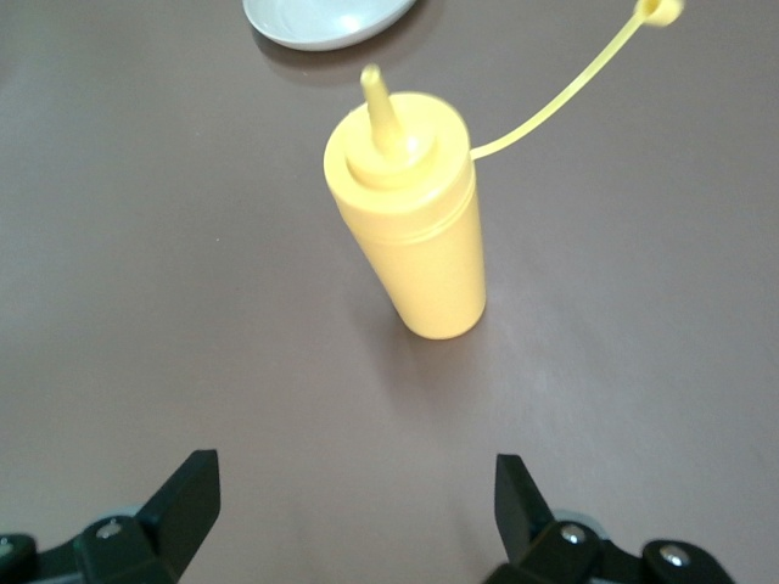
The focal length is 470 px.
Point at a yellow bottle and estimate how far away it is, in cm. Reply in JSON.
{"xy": [398, 163], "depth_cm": 17.8}
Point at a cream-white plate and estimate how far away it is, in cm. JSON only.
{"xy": [307, 24], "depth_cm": 47.6}
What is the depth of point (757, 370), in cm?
27.7
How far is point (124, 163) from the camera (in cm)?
46.8
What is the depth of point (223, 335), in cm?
36.8
